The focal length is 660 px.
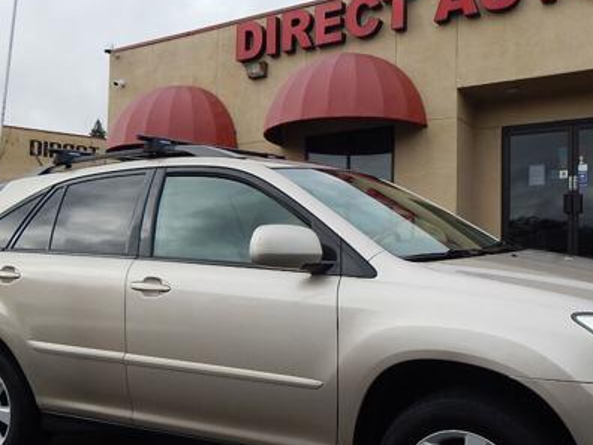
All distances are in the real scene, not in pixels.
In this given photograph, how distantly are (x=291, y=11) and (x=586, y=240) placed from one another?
20.1 feet

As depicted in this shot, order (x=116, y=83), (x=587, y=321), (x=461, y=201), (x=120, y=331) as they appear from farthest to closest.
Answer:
(x=116, y=83)
(x=461, y=201)
(x=120, y=331)
(x=587, y=321)

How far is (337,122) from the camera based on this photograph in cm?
1064

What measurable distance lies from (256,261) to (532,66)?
7533mm

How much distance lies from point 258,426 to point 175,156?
1.52 metres

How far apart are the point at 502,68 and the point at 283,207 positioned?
7249mm

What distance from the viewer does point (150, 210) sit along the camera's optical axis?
334 centimetres

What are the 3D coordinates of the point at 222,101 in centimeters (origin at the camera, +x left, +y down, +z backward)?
(134, -222, -1237)

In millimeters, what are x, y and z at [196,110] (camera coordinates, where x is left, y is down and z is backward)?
(1712, -1949, -11748)

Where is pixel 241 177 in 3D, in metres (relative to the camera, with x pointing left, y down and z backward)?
(0.25, -0.21, -3.12)

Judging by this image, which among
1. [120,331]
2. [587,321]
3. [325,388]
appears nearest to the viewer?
[587,321]

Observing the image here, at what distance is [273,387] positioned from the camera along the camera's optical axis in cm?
266

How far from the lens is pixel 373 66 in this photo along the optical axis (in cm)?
982

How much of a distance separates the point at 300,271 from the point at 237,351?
424 mm

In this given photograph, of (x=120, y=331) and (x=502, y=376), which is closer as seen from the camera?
(x=502, y=376)

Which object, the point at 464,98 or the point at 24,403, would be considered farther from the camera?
the point at 464,98

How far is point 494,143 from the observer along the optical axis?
10149 mm

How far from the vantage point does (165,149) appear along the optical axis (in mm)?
3527

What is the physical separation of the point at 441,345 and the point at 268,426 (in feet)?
2.83

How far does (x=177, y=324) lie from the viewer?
9.65ft

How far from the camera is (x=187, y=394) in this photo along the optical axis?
2909mm

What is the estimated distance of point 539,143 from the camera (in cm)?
974

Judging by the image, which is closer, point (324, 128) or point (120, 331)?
point (120, 331)
